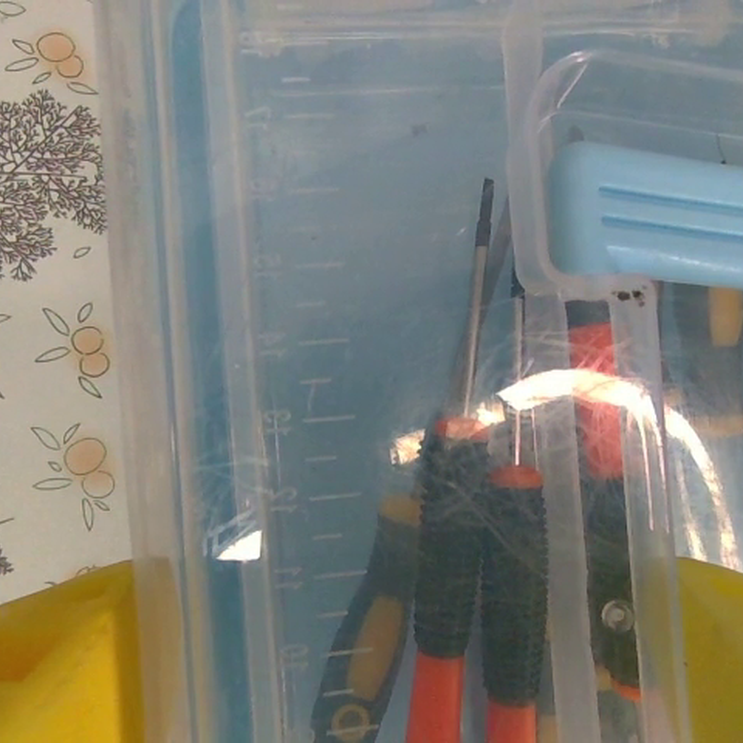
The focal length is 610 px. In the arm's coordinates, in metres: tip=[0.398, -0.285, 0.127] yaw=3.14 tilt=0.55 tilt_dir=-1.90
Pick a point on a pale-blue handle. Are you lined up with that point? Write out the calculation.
Pale-blue handle: pixel (739, 246)
Going straight down, the gripper lands at: (352, 504)
Offset right in the picture ~ 0.054 m
Offset up in the picture ~ 0.054 m
Picture right, in the arm's axes = (cos(yaw), sin(yaw)) = (cos(3.14), sin(3.14)) = (-1.000, 0.002)
Picture up, in the arm's axes = (-sin(yaw), cos(yaw)) = (-0.002, -1.000)
Move = offset right * picture right + offset up * picture up = 0.054 * (-1.000, 0.002) + 0.054 * (-0.002, -1.000) = (-0.054, -0.054) m
New position = tip + move = (0.398, -0.285) + (-0.054, -0.054) = (0.344, -0.339) m
Distance to move = sqrt((-0.054)**2 + (-0.054)**2) = 0.076 m
Lined up (within 0.02 m)? 0.076 >= 0.02, so no
